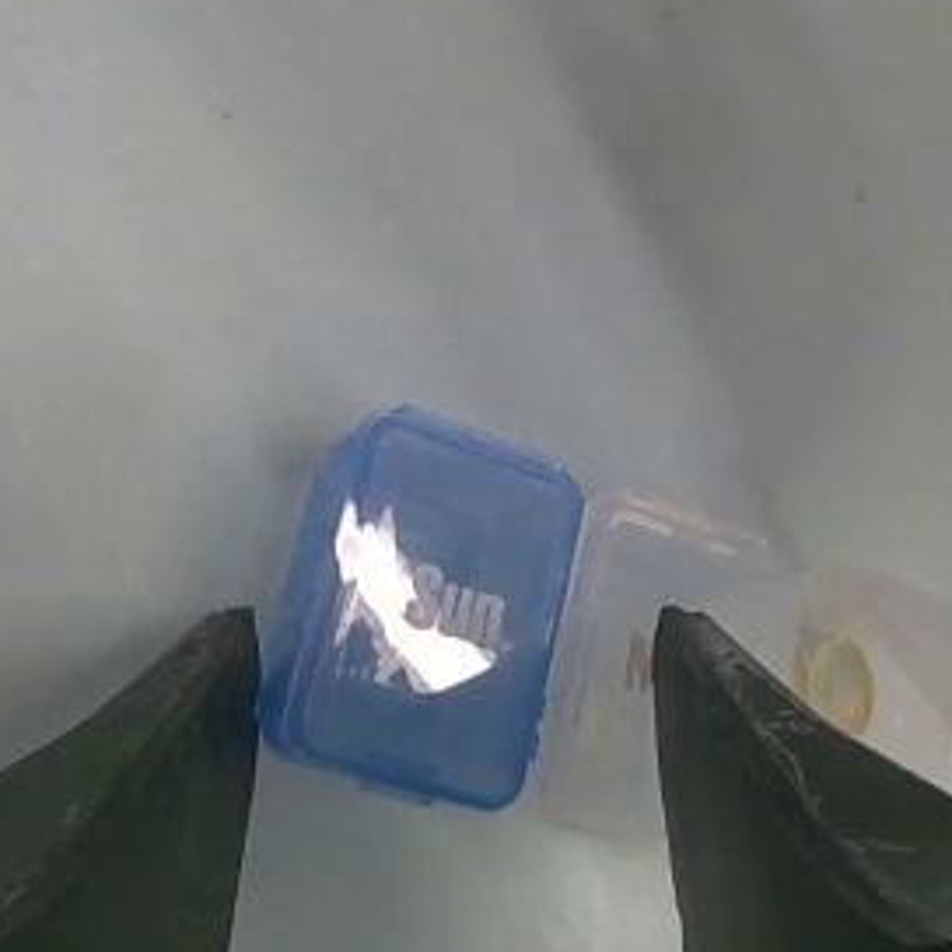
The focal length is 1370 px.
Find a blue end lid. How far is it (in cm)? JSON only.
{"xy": [414, 621], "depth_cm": 13.8}
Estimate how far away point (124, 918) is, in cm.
8.9
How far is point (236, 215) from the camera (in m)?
0.16
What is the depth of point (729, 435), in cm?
18.8
